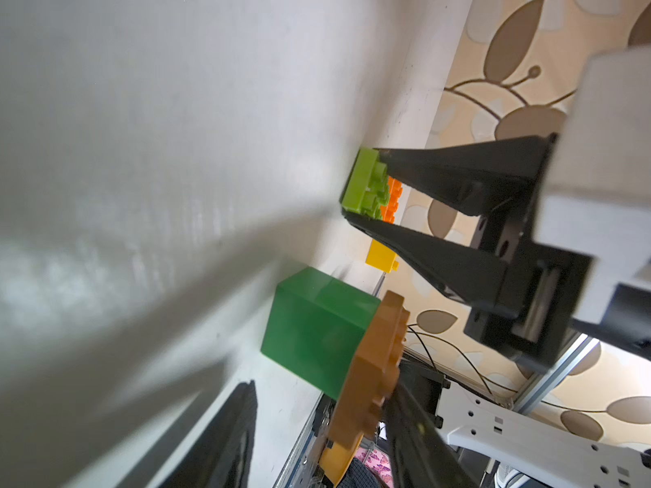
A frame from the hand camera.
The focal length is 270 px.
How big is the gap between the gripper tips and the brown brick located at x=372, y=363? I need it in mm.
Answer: 30
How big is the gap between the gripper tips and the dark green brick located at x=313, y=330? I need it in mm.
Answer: 22
